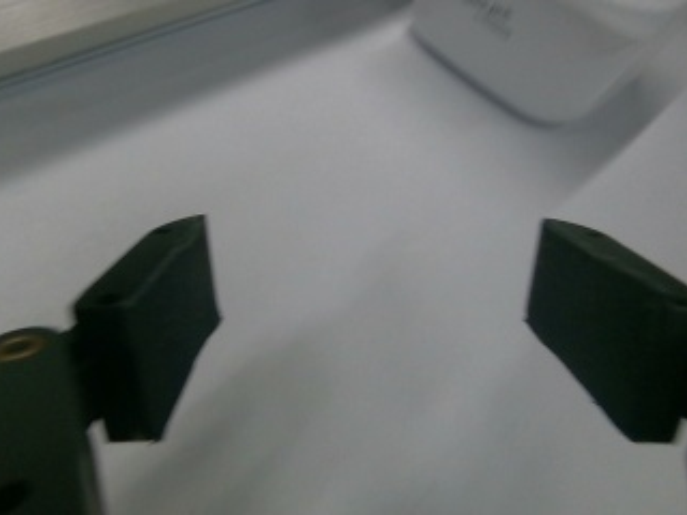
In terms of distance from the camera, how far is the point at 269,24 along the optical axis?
0.228 metres

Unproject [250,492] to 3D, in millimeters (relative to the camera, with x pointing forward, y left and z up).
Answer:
(119, 24, -60)

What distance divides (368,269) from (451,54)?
133 millimetres

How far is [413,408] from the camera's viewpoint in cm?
13.8

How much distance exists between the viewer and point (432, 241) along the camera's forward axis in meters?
0.173

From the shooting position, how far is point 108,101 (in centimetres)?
18.4

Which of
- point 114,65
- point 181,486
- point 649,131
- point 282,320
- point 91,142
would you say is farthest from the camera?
point 649,131

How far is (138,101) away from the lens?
18.7cm

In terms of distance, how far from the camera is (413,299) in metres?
0.158

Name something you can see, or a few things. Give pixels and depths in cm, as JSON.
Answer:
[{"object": "container", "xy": [542, 54], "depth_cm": 19.5}]

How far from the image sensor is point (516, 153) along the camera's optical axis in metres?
0.207

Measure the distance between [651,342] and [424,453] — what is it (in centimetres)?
7.7

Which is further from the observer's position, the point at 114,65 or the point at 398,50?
the point at 398,50

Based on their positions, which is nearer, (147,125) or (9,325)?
(9,325)

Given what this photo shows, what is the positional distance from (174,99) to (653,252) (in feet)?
0.671

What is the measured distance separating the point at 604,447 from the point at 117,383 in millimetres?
139

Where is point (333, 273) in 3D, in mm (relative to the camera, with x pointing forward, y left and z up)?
(158, 3, -5)

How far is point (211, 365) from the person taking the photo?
0.135m
